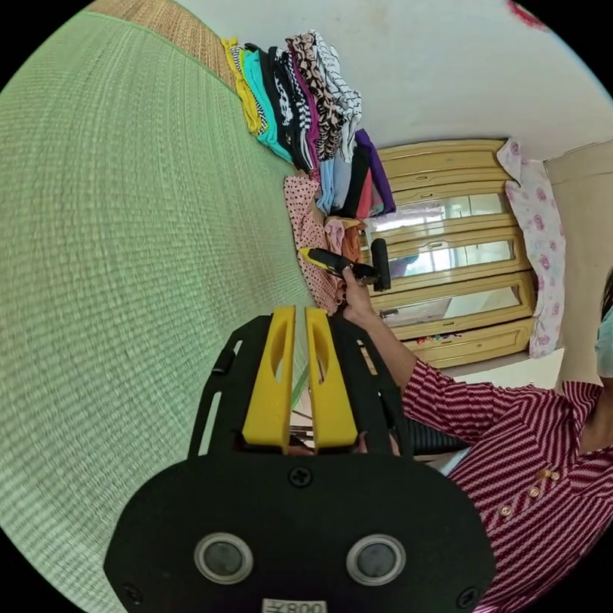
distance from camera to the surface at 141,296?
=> 191 mm from the camera.
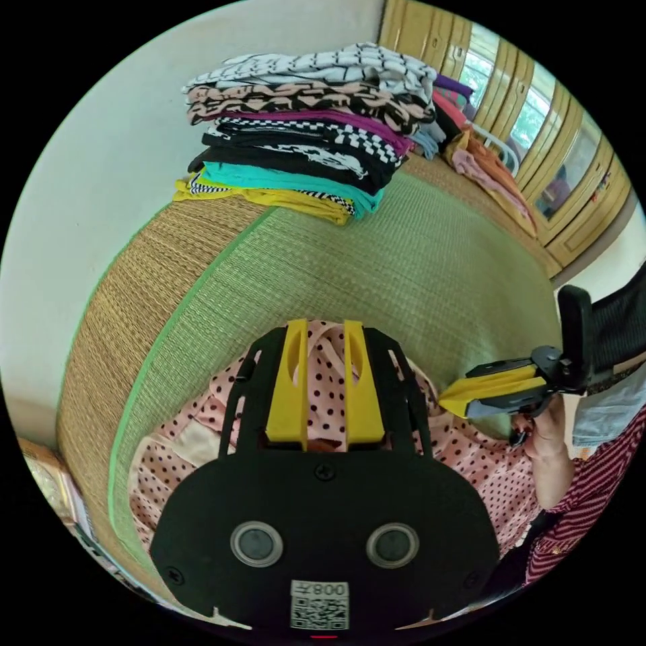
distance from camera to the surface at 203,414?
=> 174 mm from the camera.
